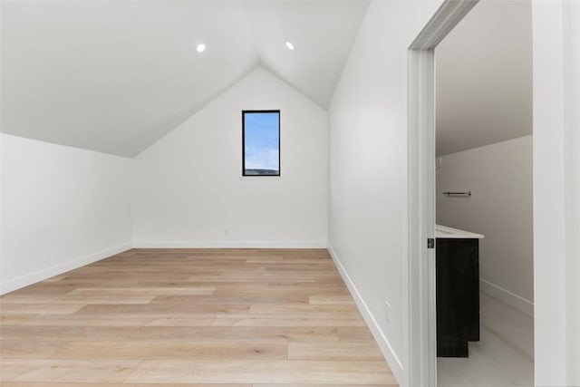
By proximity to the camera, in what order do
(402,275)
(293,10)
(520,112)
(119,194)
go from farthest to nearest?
(119,194) → (293,10) → (520,112) → (402,275)

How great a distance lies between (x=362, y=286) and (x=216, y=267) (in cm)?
221

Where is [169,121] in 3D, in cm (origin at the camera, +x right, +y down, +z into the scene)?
(-196, -117, 472)

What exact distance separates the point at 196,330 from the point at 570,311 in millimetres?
2137

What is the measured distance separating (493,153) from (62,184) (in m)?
4.84

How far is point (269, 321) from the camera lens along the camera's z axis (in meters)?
2.27

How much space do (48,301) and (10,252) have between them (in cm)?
74

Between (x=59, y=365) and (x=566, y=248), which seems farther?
(x=59, y=365)

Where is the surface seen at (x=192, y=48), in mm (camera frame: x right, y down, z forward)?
(-1120, -1667, 3322)

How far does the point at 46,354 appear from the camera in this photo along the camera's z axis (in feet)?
5.98

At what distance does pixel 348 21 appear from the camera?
2441mm

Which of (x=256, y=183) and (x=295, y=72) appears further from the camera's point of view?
(x=256, y=183)

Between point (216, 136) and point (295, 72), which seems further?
point (216, 136)

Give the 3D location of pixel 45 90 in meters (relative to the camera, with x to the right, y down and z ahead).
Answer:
(-2.21, -0.93, 2.61)

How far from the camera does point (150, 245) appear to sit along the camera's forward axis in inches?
202

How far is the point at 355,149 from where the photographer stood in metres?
2.68

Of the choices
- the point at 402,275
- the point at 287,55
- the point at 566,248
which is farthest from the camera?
the point at 287,55

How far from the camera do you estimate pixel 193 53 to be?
3.42m

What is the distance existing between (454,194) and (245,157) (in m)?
3.37

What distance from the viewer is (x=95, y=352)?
1854mm

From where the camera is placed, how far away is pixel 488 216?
282 centimetres

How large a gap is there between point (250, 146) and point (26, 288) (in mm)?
3534

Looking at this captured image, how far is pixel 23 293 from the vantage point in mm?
2887
